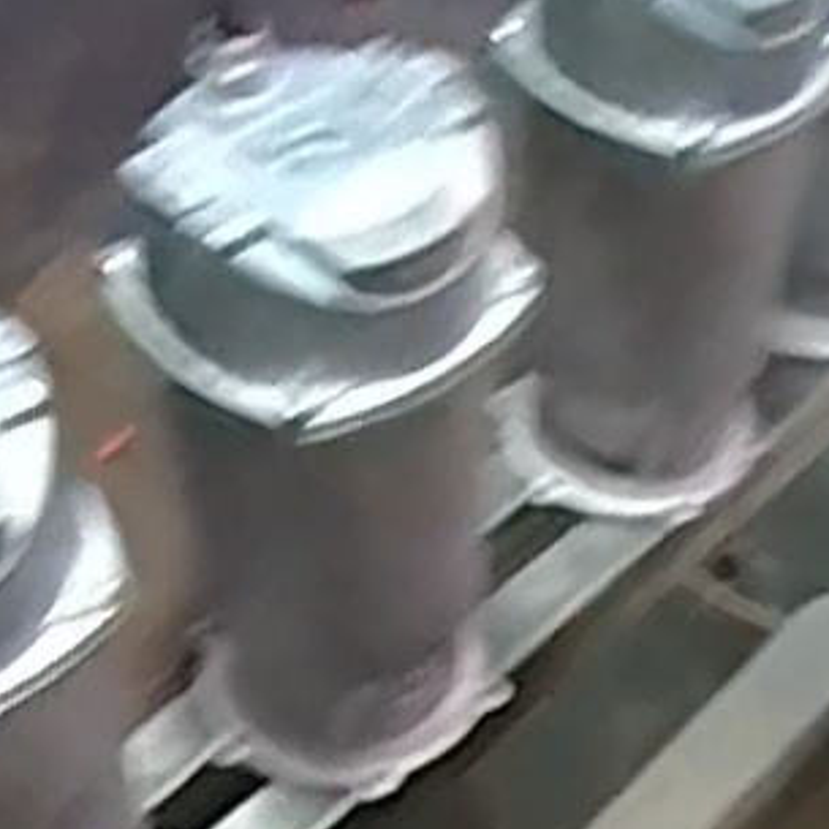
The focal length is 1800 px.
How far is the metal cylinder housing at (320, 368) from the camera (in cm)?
71.4
